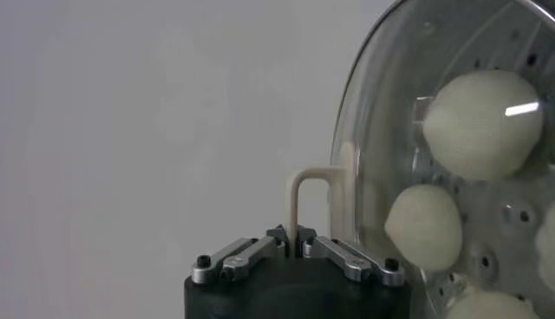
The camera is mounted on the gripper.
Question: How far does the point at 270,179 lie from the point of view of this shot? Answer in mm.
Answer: It's 491 mm away.

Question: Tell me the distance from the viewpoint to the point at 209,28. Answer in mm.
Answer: It's 488 mm away.

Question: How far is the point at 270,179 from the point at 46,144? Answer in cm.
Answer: About 38.6 cm.

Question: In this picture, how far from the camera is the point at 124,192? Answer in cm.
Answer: It's 48.4 cm away.

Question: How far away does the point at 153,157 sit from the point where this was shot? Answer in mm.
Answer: The camera is 487 mm from the point at 153,157.

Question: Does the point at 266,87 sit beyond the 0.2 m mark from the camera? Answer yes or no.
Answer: Yes.

